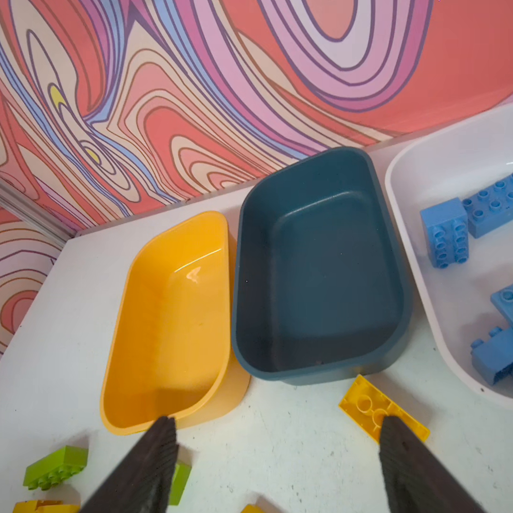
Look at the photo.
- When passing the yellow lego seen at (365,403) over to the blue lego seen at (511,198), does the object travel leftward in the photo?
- No.
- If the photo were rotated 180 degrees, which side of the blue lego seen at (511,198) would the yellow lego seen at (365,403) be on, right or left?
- Right.
